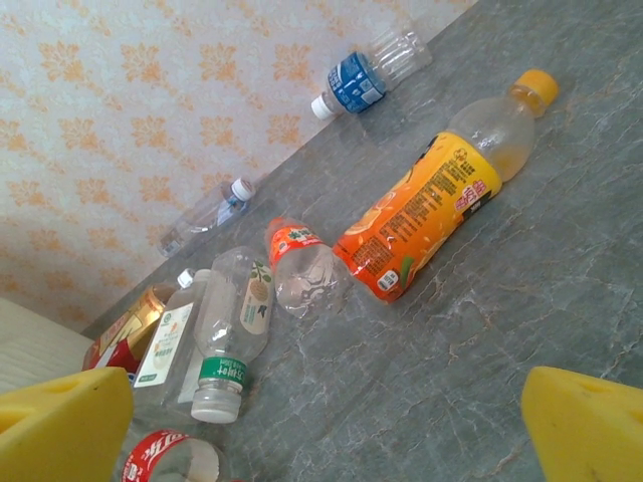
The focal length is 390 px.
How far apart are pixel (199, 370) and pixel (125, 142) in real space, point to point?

Somewhere around 36.1 cm.

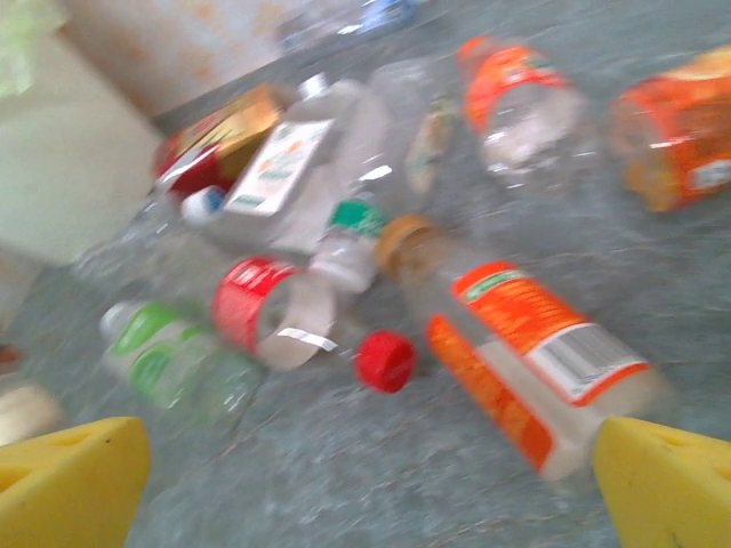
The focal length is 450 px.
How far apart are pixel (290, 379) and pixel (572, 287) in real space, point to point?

Somewhere around 18.2 cm.

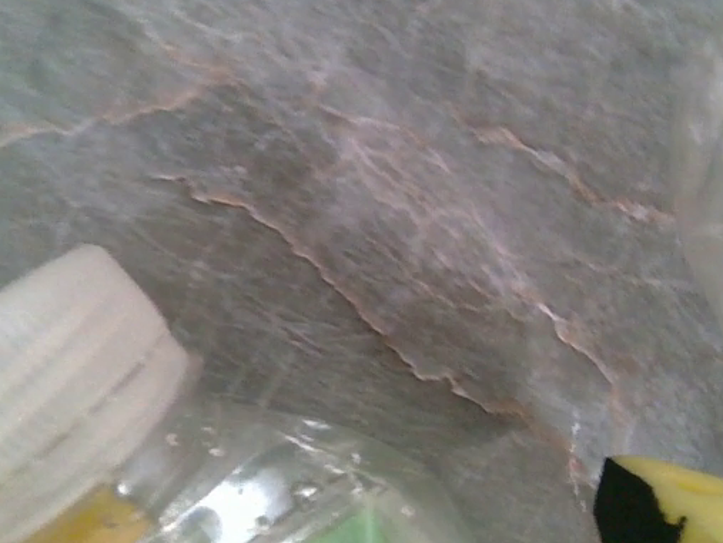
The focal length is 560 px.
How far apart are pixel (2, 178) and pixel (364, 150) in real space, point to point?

Somewhere around 5.5 cm.

